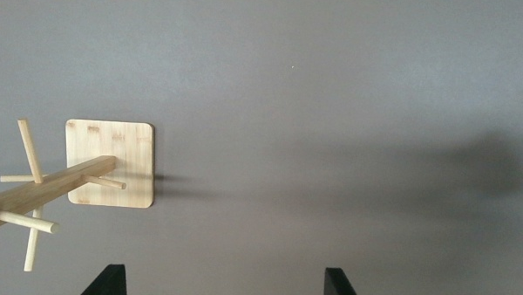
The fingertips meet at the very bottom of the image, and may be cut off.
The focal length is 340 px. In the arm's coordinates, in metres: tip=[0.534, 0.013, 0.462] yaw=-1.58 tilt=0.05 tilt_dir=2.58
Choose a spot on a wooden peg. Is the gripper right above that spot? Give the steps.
Wooden peg: pixel (111, 183)
Spot straight below the gripper: (247, 160)
Error right in the image ≈ -0.189 m
Error up in the image ≈ -0.008 m
Image right, in the arm's axes = (cos(yaw), sin(yaw)) = (cos(-1.58), sin(-1.58)) = (-0.009, -1.000)
Image up, in the arm's axes = (-sin(yaw), cos(yaw)) = (1.000, -0.009)
Move = error right · image right + error up · image up = -0.189 · (-0.009, -1.000) + (-0.008) · (1.000, -0.009) = (-0.006, 0.189) m
Goal = tip + move = (0.534, 0.013) + (-0.006, 0.189) = (0.528, 0.202) m
Distance to move = √((-0.006)² + 0.189²) = 0.189 m
Lined up (within 0.02 m)? 0.189 ≥ 0.02, so no
